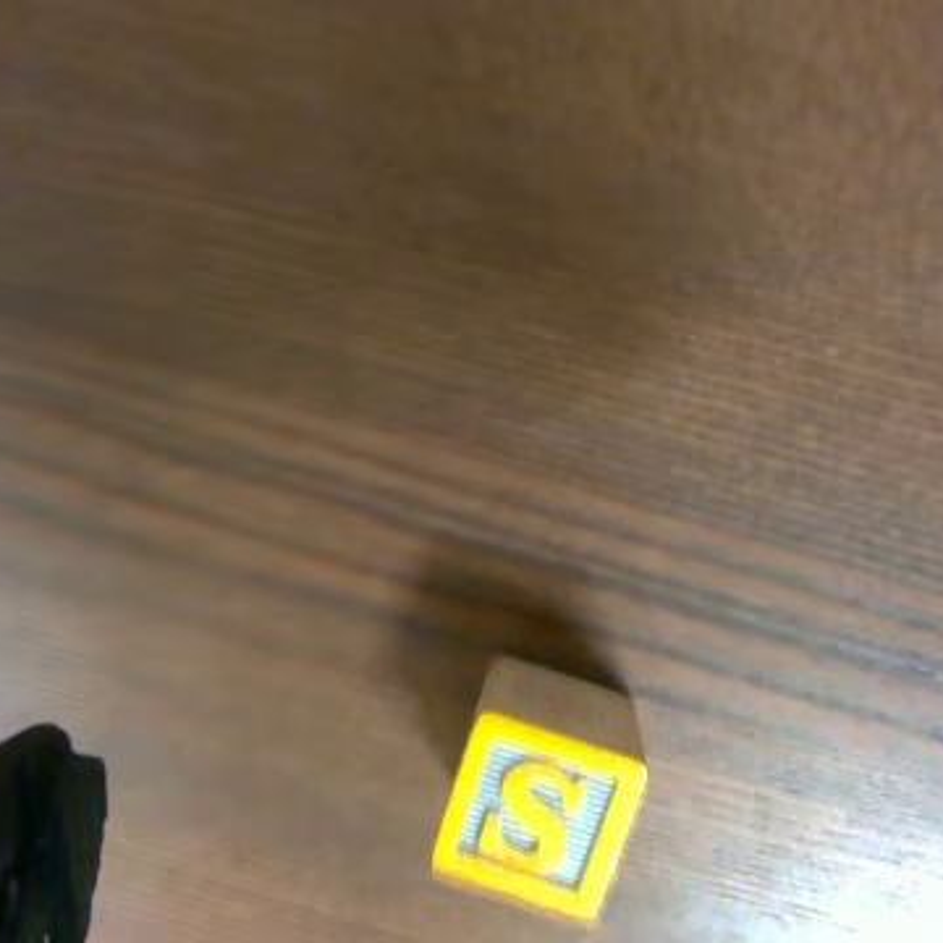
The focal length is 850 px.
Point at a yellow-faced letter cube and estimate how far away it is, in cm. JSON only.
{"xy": [551, 776], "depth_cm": 7.7}
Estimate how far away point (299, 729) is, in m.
0.175
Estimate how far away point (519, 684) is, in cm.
15.7
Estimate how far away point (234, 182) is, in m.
0.165
